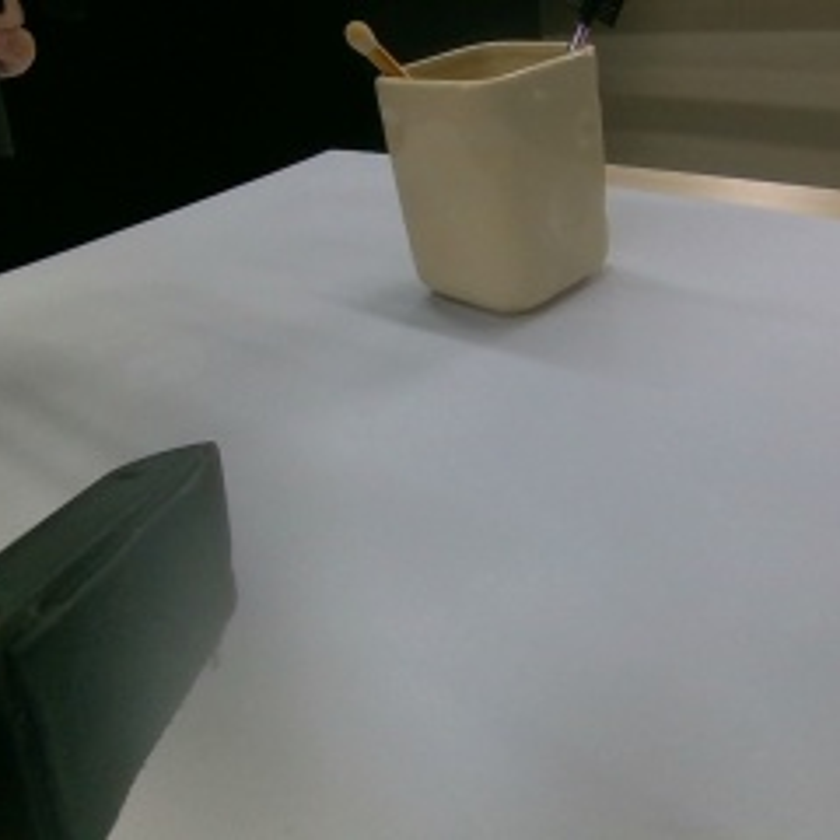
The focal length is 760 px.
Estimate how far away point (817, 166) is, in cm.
144.5
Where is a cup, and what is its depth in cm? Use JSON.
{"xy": [495, 166], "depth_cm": 32.3}
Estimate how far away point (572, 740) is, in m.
0.182
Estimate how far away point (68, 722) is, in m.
0.061
